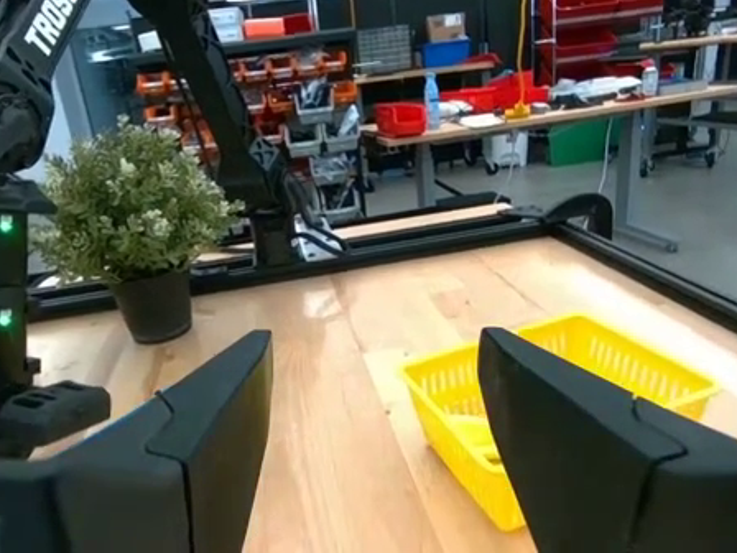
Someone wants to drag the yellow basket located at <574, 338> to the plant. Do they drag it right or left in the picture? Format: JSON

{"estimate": "left"}

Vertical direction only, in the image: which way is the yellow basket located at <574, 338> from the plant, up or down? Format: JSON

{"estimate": "down"}

